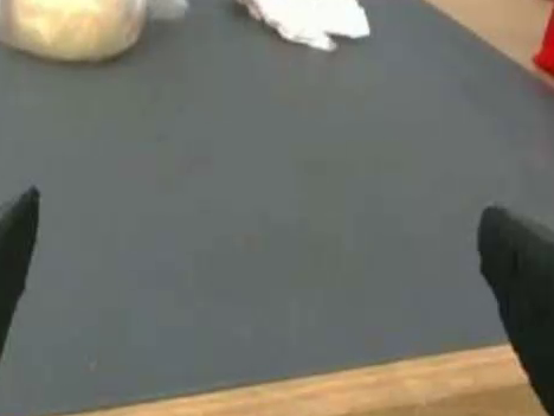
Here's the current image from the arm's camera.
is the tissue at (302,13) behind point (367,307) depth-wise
Yes
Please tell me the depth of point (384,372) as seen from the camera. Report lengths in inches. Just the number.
8.6
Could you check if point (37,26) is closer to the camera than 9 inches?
No
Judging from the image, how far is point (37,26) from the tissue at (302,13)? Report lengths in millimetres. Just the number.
211
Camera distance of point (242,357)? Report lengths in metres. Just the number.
0.210
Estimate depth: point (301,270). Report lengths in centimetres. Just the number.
25.2
